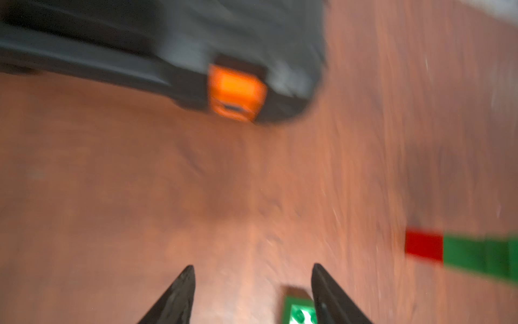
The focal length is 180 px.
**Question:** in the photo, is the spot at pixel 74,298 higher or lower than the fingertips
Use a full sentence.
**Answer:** The spot at pixel 74,298 is lower in the photo.

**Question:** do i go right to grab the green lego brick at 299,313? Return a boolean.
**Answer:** true

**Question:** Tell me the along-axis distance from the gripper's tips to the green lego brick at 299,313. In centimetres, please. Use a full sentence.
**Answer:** Along the gripper's pointing direction, the green lego brick at 299,313 lies ahead of the fingertips by 3.5 centimetres.

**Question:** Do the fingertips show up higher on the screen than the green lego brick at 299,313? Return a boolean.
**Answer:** True.

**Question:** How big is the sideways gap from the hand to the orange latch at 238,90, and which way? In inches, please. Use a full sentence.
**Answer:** I need to move sideways to line up with the orange latch at 238,90, and the move is 0.5 inches to the left.

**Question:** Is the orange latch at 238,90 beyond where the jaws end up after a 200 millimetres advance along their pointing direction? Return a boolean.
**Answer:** false

